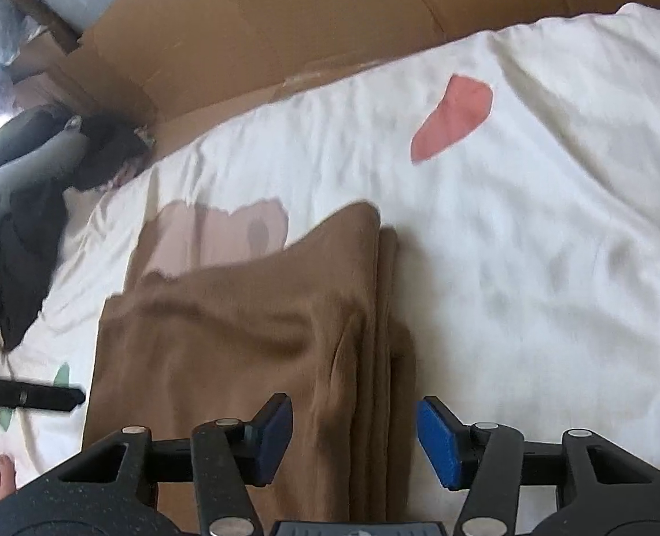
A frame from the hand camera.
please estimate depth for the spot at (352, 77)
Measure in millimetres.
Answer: approx. 376 mm
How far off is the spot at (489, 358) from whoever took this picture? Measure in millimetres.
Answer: approx. 179 mm
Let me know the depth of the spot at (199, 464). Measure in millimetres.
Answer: approx. 72 mm
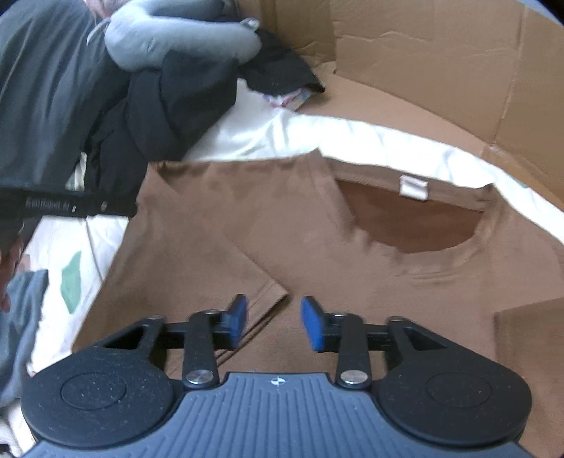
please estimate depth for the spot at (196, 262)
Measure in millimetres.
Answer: approx. 225 mm
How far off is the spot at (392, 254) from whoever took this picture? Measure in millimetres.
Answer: approx. 196 mm
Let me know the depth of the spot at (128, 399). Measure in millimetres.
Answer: approx. 43 mm
